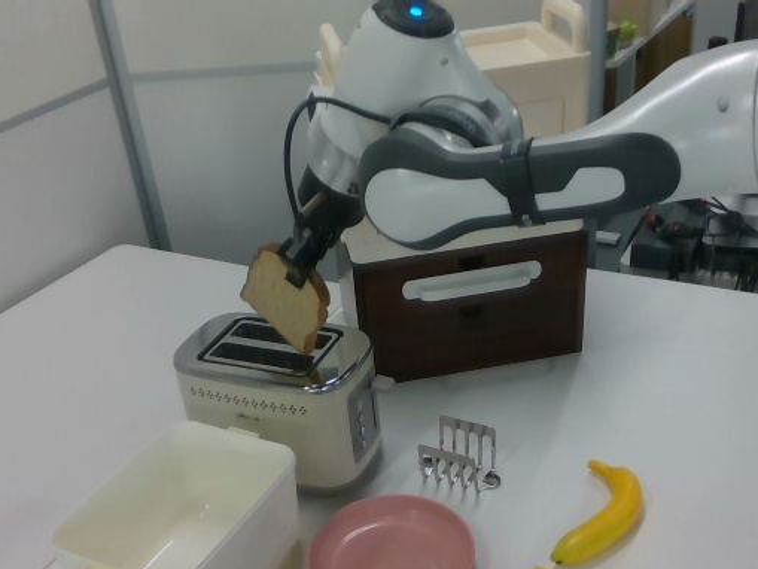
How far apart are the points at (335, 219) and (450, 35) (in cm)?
22.5
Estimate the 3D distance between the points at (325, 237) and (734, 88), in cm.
44.5
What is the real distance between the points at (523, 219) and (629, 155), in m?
0.097
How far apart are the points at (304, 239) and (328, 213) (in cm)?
4.4
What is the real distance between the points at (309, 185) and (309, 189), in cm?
0.5
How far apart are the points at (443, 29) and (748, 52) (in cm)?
24.6
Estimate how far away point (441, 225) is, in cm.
73.4
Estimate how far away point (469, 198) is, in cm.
71.1
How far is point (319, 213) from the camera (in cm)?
91.1
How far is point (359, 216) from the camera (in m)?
0.923
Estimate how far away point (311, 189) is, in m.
0.900
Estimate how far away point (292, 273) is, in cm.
101.5
